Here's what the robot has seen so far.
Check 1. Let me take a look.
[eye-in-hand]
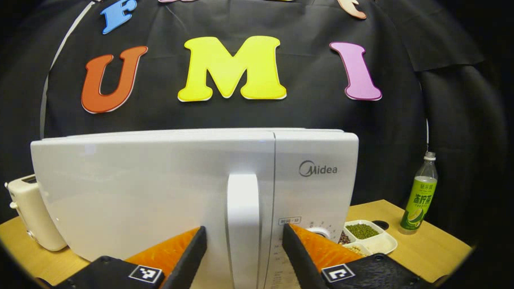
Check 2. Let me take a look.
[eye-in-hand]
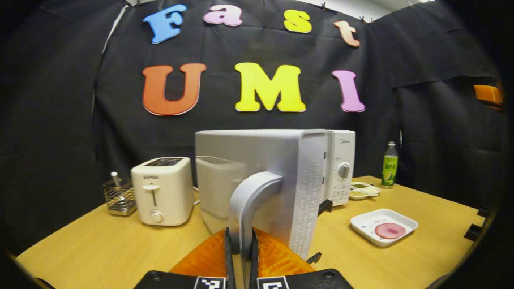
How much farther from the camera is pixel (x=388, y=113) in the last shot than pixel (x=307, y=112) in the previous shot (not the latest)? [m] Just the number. 0.394
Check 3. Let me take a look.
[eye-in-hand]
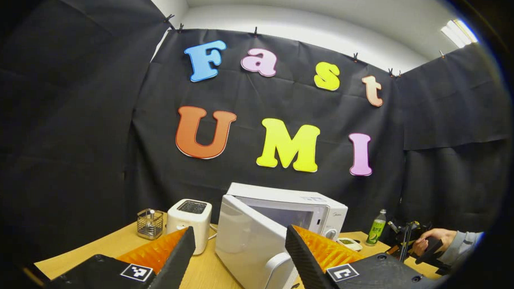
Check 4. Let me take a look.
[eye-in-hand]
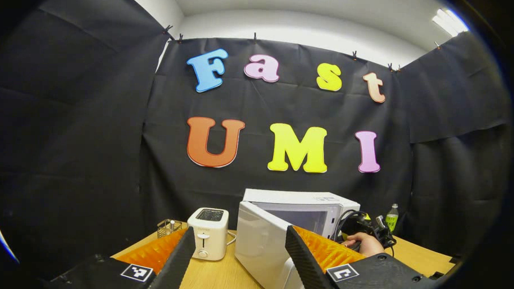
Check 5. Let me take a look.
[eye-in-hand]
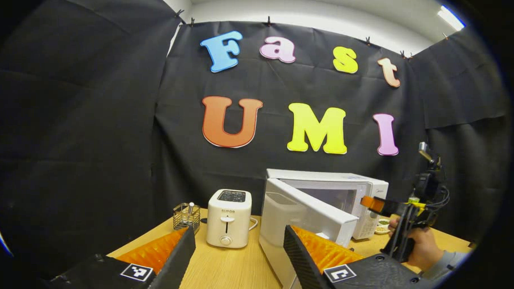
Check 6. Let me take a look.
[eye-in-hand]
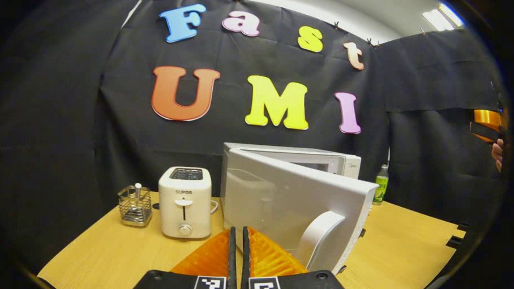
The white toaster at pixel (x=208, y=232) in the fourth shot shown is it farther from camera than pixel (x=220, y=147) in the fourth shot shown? Nope.
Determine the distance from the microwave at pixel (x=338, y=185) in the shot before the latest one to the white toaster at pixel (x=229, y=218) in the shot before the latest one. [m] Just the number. 0.334
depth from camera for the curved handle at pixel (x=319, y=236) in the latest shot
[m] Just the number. 0.125
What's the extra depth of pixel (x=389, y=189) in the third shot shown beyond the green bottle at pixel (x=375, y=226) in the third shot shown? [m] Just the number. 0.377
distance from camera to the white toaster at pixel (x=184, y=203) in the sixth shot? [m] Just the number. 0.336
